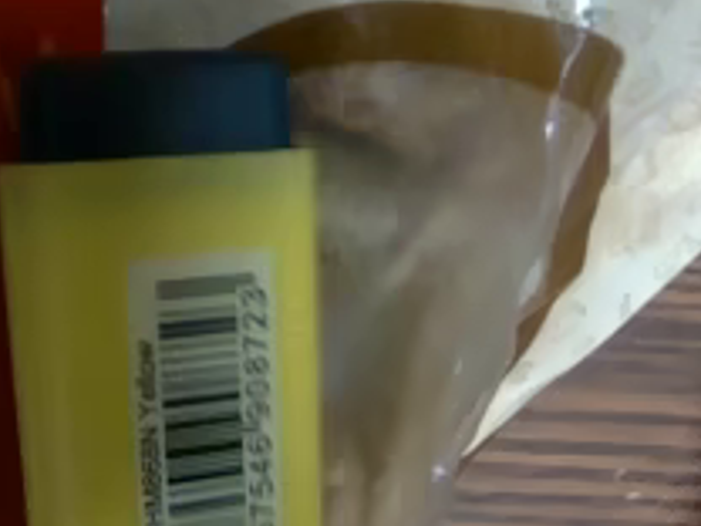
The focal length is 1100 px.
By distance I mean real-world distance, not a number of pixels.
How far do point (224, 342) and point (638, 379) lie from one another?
3.04 inches

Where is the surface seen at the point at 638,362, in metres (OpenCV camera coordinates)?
(0.037, 0.013, 0.147)

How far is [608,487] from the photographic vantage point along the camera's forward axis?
150mm

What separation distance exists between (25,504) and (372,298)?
37 mm

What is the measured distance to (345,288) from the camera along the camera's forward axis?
104 millimetres

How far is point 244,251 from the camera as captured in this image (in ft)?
0.286

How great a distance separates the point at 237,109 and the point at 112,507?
3.3 cm

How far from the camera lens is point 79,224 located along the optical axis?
0.272 feet

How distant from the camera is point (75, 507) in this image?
0.283 feet

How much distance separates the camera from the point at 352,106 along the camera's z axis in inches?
3.77

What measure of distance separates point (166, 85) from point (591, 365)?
0.267 ft

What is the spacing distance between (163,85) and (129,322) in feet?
0.061

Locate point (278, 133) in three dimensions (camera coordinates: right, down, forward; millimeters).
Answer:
(-6, -10, 89)

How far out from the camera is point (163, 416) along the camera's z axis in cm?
8.7

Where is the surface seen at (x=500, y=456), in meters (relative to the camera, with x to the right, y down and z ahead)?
(0.019, 0.026, 0.146)

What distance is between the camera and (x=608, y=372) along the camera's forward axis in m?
0.146

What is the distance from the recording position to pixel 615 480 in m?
0.150
